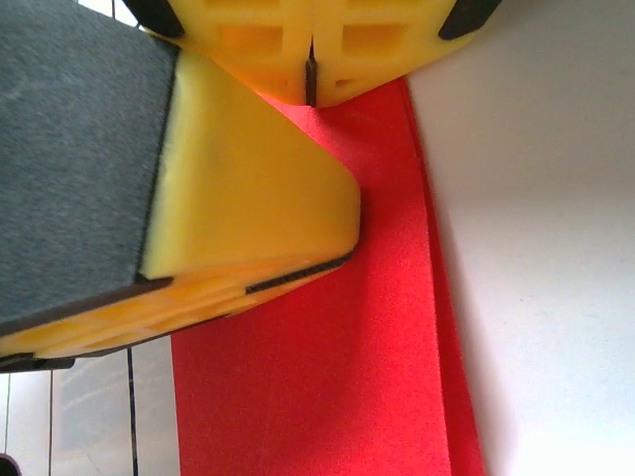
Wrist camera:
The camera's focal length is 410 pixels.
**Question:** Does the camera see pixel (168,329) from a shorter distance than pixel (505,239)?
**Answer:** nope

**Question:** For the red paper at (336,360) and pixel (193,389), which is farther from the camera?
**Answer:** pixel (193,389)

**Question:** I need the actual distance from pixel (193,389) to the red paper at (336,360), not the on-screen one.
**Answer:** about 5.6 cm

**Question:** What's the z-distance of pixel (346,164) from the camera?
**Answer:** about 8.7 cm

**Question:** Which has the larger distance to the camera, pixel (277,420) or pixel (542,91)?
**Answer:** pixel (277,420)

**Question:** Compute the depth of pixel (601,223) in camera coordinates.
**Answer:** about 5.6 cm

